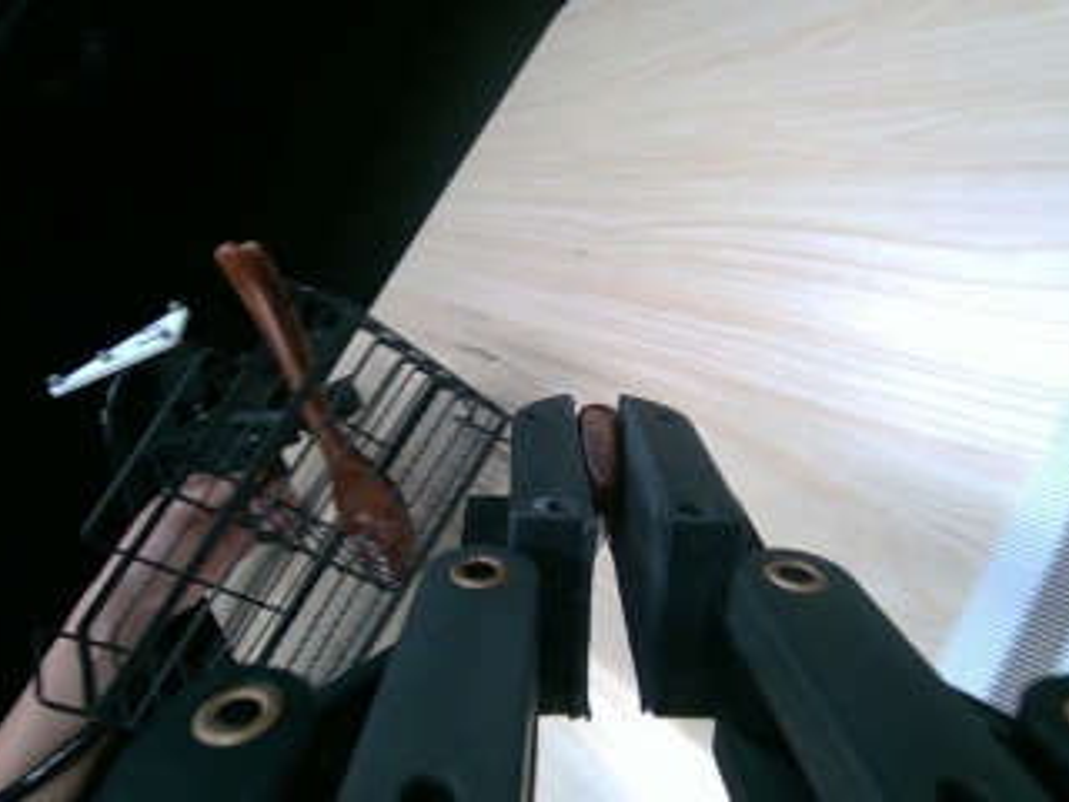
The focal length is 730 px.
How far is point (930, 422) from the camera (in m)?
0.253
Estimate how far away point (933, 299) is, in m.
0.274
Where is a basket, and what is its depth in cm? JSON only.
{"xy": [222, 449], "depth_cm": 44.7}
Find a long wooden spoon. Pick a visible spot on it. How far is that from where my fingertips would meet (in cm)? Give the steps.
Where the fingertips would meet: at (577, 443), depth: about 11.2 cm
Long wooden spoon: at (375, 522), depth: about 35.3 cm
Ahead = object depth - fingertip depth = 35.3 - 11.2 = 24.1 cm
Right of the fingertips: about -7.9 cm
Down from the fingertips: about 5.3 cm
Straight-line distance = sqrt(ahead^2 + right^2 + down^2) = sqrt(24.1^2 + (-7.9)^2 + 5.3^2) = 25.9 cm
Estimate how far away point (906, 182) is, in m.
0.307
